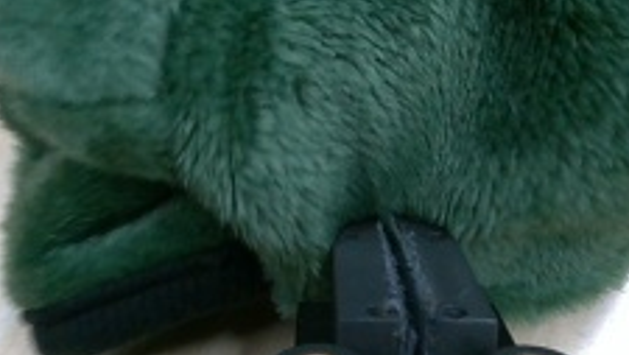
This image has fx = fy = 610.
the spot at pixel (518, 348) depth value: 2.8 inches.
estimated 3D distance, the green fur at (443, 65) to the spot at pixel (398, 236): 1.1 inches.
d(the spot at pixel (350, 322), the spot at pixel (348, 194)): 0.8 inches.
